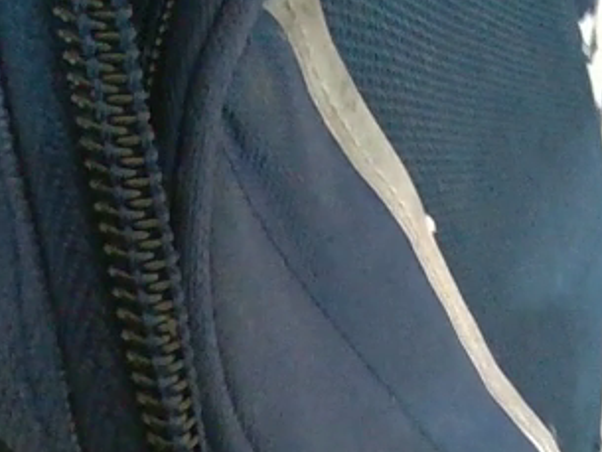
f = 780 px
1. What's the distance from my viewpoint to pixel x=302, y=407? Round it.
13 centimeters.
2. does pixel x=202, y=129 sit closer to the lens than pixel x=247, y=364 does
Yep.
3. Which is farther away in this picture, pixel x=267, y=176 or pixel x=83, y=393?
Pixel x=267, y=176.
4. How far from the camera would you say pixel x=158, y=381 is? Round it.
7 centimeters.
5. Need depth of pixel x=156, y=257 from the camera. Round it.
7 centimeters.
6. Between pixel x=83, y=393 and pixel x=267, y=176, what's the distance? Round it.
5 centimeters.
